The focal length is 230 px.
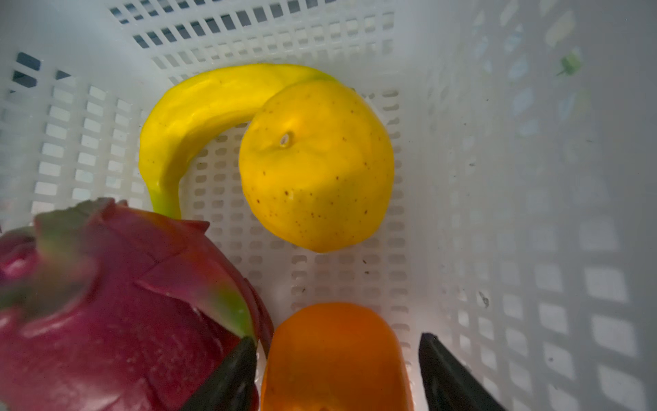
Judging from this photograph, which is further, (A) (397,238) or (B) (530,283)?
(A) (397,238)

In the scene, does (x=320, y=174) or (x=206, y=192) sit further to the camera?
(x=206, y=192)

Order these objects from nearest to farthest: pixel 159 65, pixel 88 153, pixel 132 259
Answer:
1. pixel 132 259
2. pixel 88 153
3. pixel 159 65

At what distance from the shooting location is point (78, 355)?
0.219 ft

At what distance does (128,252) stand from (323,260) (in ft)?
0.322

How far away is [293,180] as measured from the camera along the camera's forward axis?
86mm

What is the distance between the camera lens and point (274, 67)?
14.0 centimetres

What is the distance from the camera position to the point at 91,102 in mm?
141

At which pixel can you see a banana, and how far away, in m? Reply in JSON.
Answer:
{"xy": [184, 117], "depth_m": 0.144}

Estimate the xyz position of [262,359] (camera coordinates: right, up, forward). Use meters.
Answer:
(-0.037, -0.069, 0.119)

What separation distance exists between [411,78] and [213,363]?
182 millimetres

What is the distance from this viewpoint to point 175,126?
14.6 centimetres

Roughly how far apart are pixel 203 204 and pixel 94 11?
11.5 centimetres

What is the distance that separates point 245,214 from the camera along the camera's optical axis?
6.53 inches

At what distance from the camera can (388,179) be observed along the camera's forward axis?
3.91 inches

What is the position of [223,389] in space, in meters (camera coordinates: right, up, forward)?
(-0.033, -0.048, 0.068)

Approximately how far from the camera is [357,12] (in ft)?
0.441

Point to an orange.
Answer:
(334, 356)
